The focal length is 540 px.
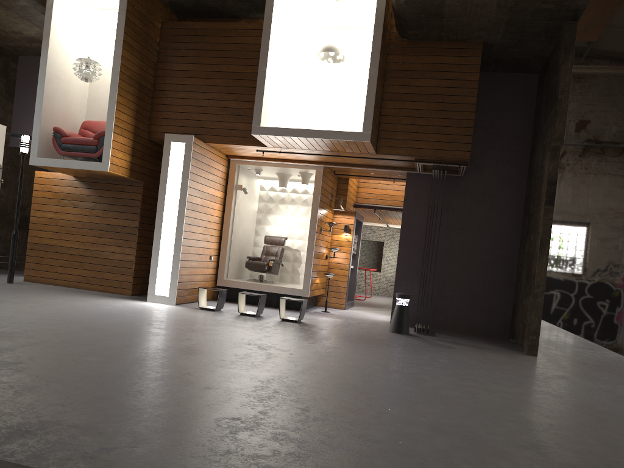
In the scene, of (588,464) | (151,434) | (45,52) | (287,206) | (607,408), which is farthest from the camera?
(287,206)

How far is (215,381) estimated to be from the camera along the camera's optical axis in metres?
4.57

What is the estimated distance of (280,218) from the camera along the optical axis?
42.3ft

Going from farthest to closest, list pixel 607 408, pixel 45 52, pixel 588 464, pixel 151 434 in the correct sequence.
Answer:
pixel 45 52
pixel 607 408
pixel 588 464
pixel 151 434

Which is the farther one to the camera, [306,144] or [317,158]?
[317,158]

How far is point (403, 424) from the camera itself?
12.9 feet

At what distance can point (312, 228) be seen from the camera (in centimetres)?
1100

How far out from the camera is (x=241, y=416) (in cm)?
368

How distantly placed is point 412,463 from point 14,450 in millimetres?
2138

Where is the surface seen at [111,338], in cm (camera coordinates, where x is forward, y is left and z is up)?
(595, 221, -85)

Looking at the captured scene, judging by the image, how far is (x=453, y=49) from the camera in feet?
30.3

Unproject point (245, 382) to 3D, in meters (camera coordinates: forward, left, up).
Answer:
(4.65, 0.57, -1.05)

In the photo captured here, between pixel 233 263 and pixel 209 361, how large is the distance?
21.6 ft

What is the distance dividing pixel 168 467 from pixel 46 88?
907 cm

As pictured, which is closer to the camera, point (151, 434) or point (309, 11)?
point (151, 434)

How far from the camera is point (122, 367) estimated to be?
15.4 feet

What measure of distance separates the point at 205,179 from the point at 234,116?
4.33 ft

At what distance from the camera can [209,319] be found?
8.37 meters

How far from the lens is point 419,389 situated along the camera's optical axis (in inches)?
201

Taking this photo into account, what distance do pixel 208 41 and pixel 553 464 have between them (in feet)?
30.8

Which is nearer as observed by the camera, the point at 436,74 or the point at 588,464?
the point at 588,464

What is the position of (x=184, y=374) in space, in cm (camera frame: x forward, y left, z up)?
(468, 111, -98)

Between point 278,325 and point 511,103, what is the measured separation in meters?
6.18
